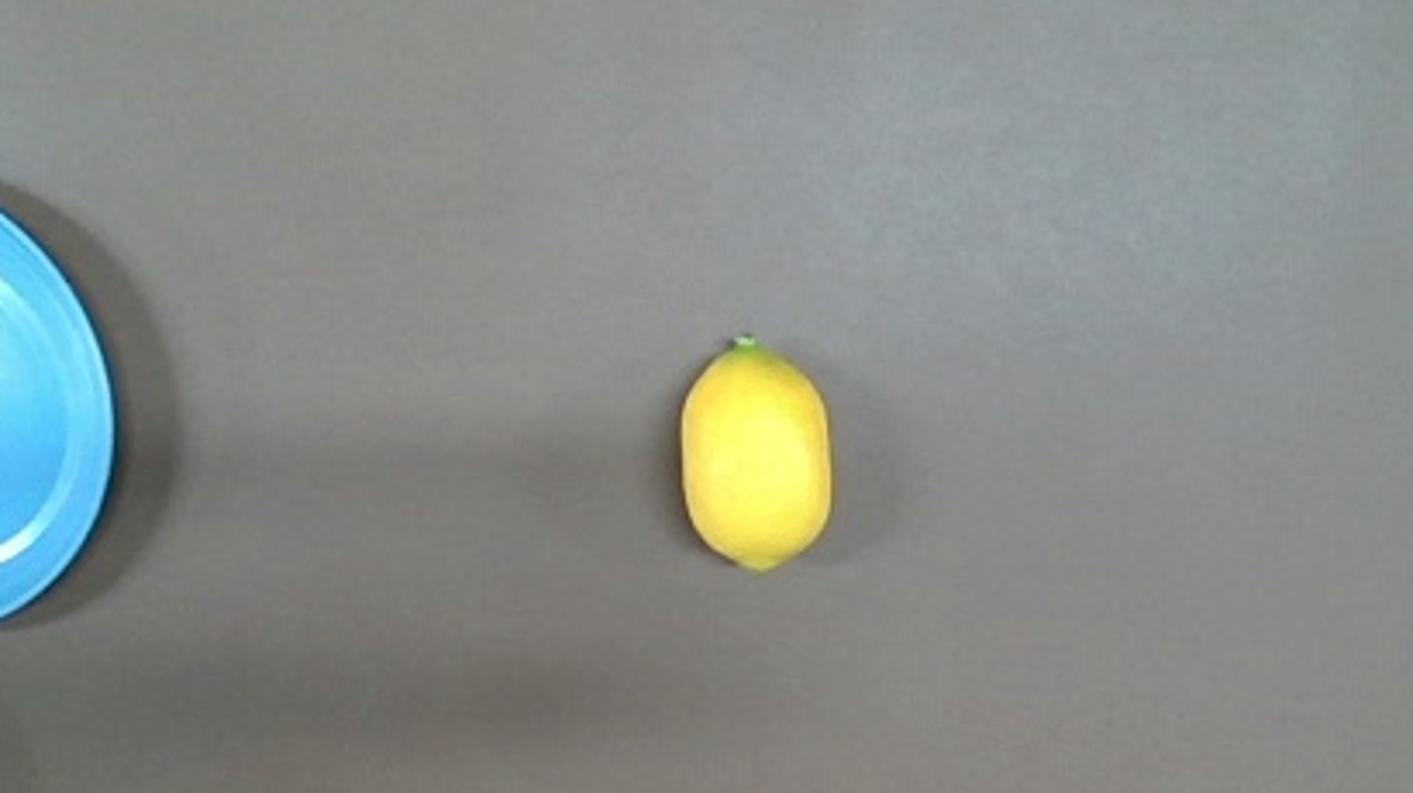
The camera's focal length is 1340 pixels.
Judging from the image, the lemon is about 89 millimeters long.
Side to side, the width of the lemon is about 55 millimeters.
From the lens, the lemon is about 500 millimeters away.
